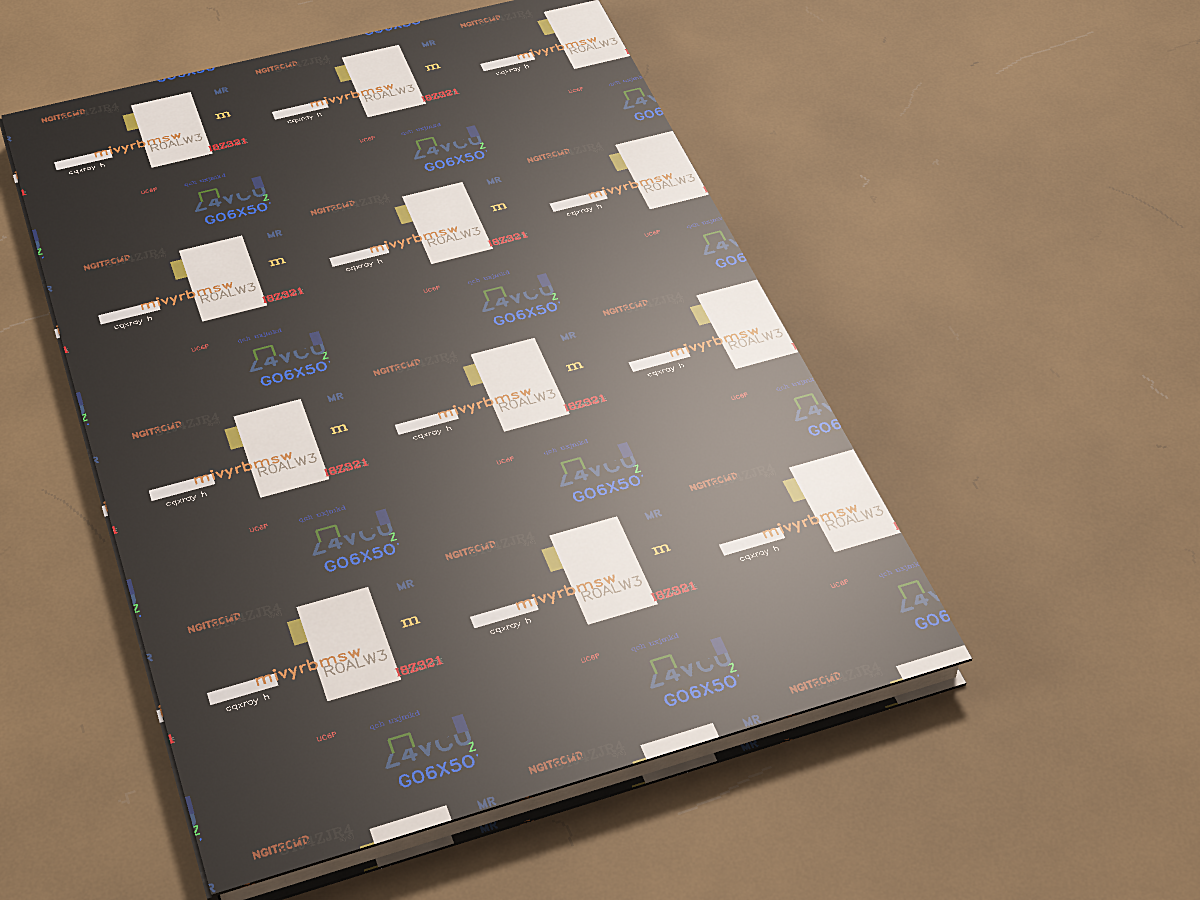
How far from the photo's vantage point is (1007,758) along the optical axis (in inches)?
17.29

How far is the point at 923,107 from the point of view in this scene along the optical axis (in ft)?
1.864

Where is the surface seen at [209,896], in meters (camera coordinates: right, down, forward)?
(-0.075, 0.086, 0.409)

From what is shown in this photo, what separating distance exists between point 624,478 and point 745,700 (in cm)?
6.3

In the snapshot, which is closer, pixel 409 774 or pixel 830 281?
pixel 409 774

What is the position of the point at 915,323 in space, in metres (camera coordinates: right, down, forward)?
(0.077, -0.031, 0.518)

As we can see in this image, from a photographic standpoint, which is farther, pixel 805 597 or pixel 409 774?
pixel 805 597

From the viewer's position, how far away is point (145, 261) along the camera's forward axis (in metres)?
0.517

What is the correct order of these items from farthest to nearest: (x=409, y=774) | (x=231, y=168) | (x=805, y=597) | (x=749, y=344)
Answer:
(x=231, y=168)
(x=749, y=344)
(x=805, y=597)
(x=409, y=774)

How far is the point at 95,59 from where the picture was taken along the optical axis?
1.904 ft

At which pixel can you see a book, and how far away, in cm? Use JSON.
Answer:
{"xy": [449, 444], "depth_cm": 48.0}

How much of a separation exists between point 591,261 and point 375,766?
5.83 inches

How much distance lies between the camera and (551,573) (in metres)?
0.457

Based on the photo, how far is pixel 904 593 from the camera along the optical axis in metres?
0.453

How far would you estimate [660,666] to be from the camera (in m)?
0.441

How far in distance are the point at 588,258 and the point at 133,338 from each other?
110mm

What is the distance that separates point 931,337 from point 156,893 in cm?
22.4

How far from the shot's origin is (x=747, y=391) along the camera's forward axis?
490 millimetres
